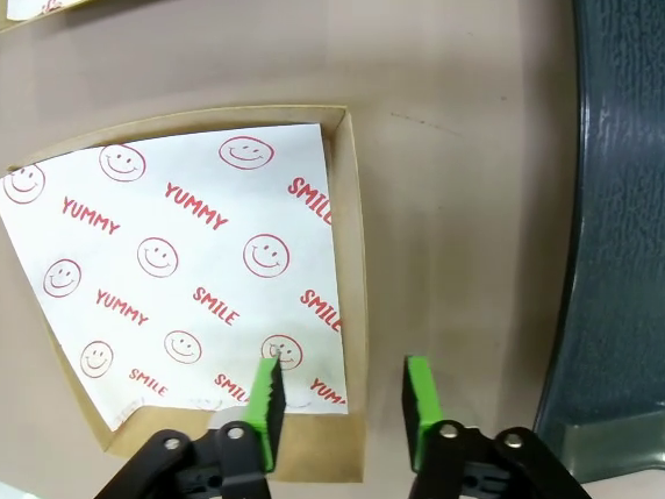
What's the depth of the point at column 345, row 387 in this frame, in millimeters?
It's roughly 178 mm from the lens.
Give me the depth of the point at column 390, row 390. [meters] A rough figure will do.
The point at column 390, row 390 sits about 0.18 m away.
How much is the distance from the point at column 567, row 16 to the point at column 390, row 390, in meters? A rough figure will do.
About 0.17 m apart.
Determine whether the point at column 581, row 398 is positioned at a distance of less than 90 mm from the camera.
no
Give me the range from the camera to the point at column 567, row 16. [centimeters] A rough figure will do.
The camera is 12 cm from the point at column 567, row 16.
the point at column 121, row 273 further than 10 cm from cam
yes
